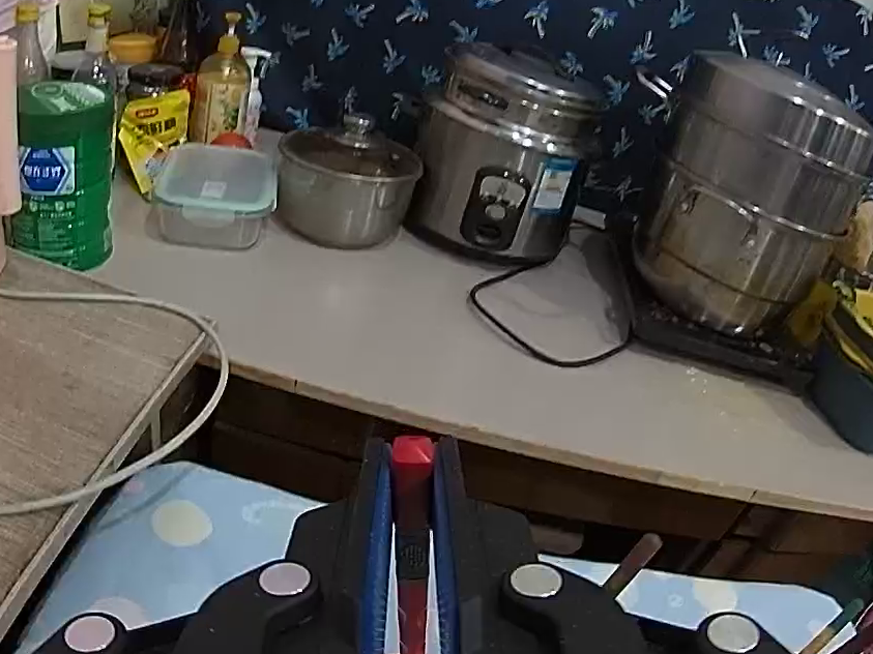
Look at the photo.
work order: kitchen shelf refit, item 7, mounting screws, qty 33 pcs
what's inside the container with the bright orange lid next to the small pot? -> its lid is pale blue-green, not orange, and it looks empty
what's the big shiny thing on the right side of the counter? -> it's a stacked metal steamer pot with a lid.
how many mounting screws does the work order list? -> the work order lists 33 pcs of mounting screws.
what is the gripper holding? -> a red and black stick-like object
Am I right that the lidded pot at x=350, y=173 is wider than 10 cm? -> yes
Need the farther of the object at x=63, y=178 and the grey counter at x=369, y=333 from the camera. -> the grey counter
